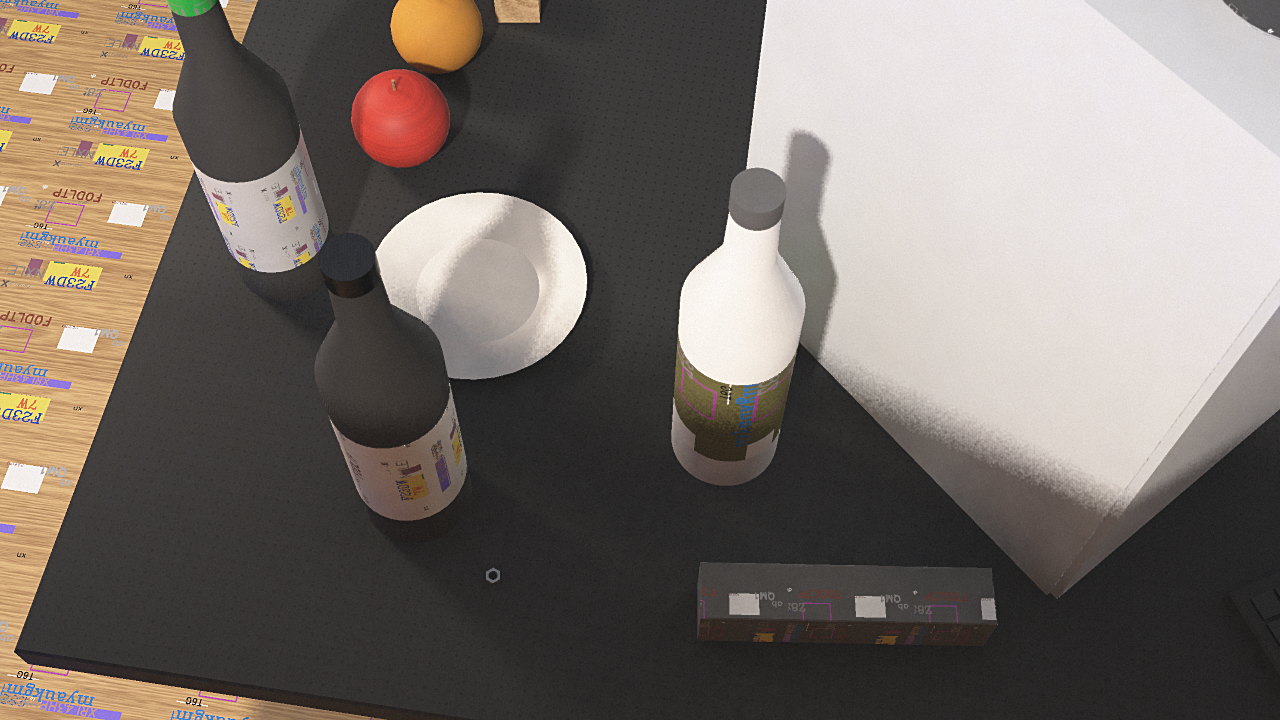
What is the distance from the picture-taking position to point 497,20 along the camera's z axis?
123.1 centimetres

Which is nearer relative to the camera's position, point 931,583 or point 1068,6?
point 1068,6

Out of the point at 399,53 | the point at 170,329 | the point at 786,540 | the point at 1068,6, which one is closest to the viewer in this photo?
the point at 1068,6

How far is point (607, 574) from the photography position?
3.252 ft

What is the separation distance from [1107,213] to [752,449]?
338 millimetres

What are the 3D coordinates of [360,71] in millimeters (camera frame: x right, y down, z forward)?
(-232, -240, 1205)

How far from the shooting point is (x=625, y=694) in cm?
95.1

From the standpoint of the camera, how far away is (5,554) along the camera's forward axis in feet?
5.59

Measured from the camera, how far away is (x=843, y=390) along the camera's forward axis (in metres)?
1.06

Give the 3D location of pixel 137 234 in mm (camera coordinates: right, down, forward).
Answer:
(-668, -167, 1927)

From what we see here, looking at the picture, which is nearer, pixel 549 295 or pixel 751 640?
pixel 751 640

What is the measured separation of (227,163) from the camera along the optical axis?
0.95m

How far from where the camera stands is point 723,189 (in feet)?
3.77

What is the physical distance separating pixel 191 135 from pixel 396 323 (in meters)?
0.23

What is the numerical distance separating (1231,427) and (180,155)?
1.51 m

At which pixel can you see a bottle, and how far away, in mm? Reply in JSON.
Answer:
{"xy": [389, 401], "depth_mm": 832}

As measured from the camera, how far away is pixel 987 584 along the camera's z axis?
943 mm

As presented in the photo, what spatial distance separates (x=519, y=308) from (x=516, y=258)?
0.04 metres
